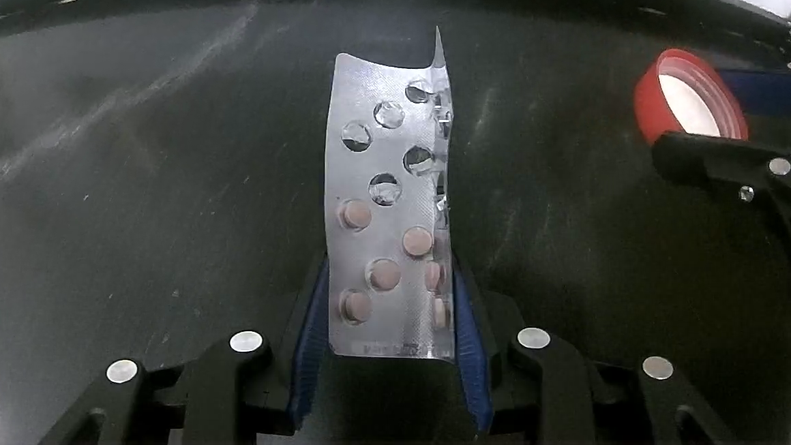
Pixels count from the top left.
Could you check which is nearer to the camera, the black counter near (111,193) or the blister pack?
the blister pack
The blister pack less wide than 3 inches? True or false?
true
